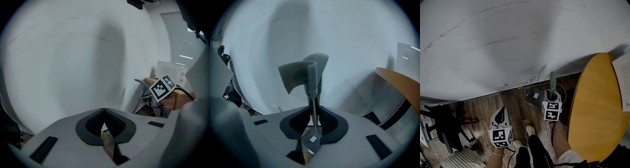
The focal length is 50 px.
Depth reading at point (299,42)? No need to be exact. Roughly 15 cm.
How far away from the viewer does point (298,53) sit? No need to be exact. Roughly 17 cm.
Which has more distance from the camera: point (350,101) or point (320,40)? Point (350,101).
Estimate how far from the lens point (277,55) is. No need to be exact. Roughly 17 cm.
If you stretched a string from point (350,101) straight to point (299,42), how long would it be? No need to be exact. Roughly 47 cm.
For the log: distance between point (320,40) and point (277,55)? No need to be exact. Roughly 19 cm.
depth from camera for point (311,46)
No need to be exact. Roughly 16 cm.
